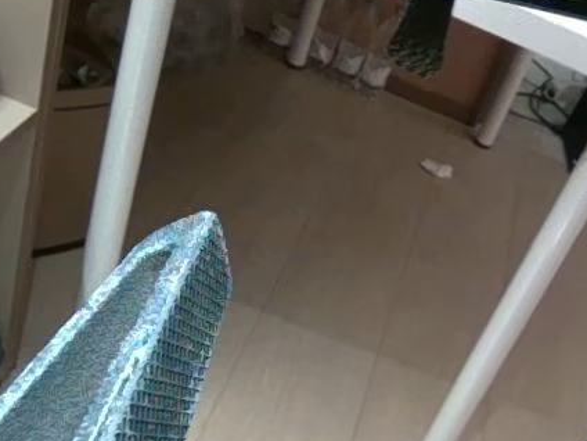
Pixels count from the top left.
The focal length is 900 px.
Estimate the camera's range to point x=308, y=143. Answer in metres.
1.92 meters
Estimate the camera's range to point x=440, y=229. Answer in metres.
1.80 meters
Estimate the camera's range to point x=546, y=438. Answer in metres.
1.42 meters
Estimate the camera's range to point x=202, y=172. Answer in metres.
1.74 meters
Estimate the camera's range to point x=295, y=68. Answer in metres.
2.17 meters
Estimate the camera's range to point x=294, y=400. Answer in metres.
1.35 meters
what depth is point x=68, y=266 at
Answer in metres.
1.45 meters
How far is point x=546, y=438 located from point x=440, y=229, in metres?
0.52 meters
